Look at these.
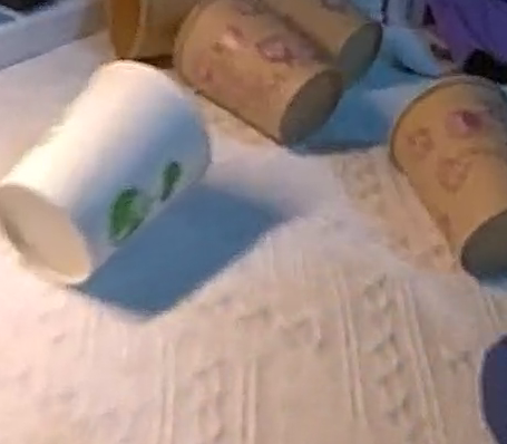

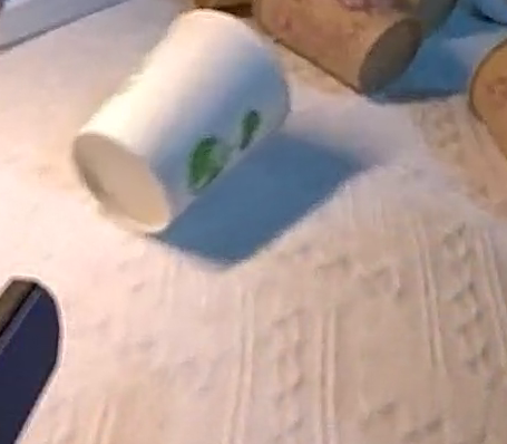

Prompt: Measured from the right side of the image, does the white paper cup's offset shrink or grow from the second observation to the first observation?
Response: grow

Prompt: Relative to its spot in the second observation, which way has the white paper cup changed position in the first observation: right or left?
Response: left

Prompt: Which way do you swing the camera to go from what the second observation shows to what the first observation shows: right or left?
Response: right

